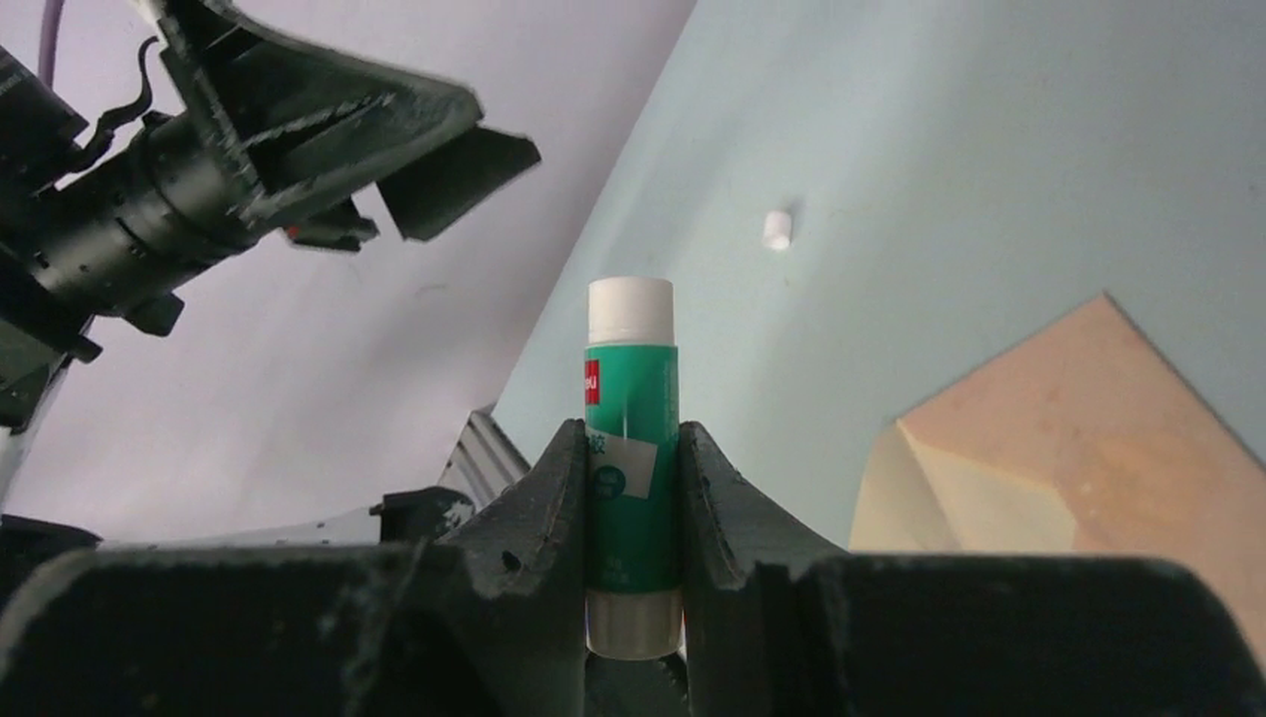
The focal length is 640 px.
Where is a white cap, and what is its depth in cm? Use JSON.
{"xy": [630, 299], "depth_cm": 12.6}
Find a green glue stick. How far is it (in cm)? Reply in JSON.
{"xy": [630, 354], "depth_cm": 12.3}
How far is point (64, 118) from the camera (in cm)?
25.1
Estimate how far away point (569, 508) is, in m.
0.10
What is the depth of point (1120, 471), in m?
0.26
